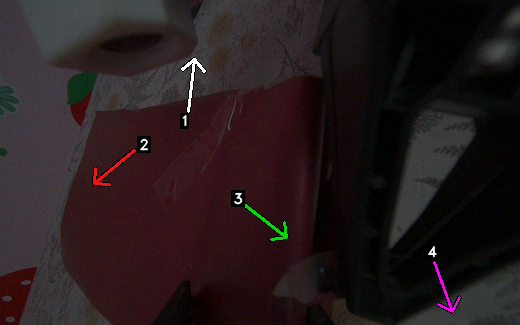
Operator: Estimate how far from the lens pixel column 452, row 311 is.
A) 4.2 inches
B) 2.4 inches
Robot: A) 4.2 inches
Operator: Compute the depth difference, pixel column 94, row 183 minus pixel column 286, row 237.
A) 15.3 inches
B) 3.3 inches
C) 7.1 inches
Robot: B) 3.3 inches
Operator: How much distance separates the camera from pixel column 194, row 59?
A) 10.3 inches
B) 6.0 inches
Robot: A) 10.3 inches
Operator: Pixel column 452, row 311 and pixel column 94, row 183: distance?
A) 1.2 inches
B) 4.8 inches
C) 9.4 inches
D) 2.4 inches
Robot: C) 9.4 inches
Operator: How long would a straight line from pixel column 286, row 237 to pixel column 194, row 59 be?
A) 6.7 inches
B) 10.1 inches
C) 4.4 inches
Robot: B) 10.1 inches
